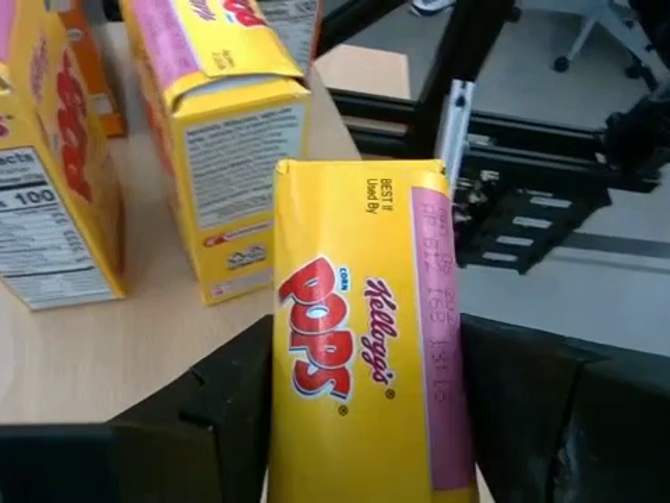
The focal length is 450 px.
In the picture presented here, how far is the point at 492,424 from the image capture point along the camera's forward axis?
0.257 ft

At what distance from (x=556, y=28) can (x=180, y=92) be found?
8.408ft

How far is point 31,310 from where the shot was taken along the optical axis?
0.656ft

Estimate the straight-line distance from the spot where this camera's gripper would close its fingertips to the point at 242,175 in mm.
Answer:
70

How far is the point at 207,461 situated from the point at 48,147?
0.115 meters

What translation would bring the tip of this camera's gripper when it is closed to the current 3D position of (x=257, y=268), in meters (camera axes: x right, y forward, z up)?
(-0.041, 0.096, 0.012)

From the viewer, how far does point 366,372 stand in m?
0.089

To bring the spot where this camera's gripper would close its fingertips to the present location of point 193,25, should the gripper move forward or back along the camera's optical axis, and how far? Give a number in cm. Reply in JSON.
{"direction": "forward", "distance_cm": 2.5}

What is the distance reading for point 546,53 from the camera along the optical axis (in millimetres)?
2055

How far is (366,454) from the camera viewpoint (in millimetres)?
86

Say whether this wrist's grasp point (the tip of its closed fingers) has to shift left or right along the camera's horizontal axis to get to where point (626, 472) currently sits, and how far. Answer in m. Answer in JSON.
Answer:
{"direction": "right", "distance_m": 0.025}

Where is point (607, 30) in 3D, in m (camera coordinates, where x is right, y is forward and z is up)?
(1.287, 2.183, 1.046)

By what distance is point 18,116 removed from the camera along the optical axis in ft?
0.389

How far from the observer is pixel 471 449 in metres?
0.090

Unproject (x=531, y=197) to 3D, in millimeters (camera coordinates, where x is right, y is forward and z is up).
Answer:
(213, 501, 58)

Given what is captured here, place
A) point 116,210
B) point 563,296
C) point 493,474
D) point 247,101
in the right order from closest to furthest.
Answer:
1. point 493,474
2. point 247,101
3. point 116,210
4. point 563,296

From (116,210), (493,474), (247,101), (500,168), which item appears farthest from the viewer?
(500,168)

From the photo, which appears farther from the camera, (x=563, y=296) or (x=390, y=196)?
(x=563, y=296)

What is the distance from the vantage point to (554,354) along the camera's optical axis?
0.067 meters

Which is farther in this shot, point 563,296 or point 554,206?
point 563,296

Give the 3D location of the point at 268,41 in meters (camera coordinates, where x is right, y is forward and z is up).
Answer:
(-0.021, 0.139, 0.065)

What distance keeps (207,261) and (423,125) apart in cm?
32.2

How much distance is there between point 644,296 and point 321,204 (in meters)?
1.729

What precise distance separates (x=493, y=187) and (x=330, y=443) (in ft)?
1.477

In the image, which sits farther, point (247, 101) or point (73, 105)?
point (73, 105)

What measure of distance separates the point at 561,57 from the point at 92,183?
2291 mm

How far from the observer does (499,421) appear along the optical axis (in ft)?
0.249
